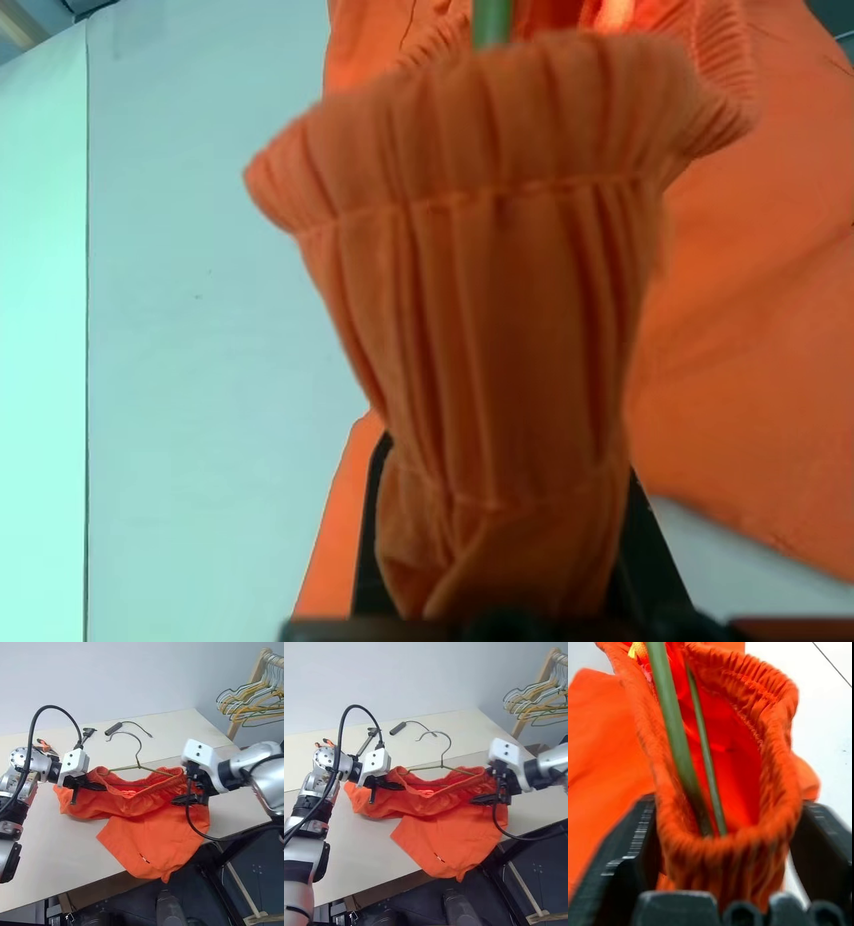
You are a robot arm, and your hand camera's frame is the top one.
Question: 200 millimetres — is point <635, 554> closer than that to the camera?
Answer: yes

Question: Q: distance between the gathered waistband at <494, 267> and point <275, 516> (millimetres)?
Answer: approx. 202 millimetres

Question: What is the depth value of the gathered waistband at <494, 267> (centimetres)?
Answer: approx. 5.9 centimetres

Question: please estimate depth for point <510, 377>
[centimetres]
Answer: approx. 6.1 centimetres

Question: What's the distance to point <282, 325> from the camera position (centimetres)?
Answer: approx. 27.2 centimetres

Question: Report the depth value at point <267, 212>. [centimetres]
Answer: approx. 7.4 centimetres

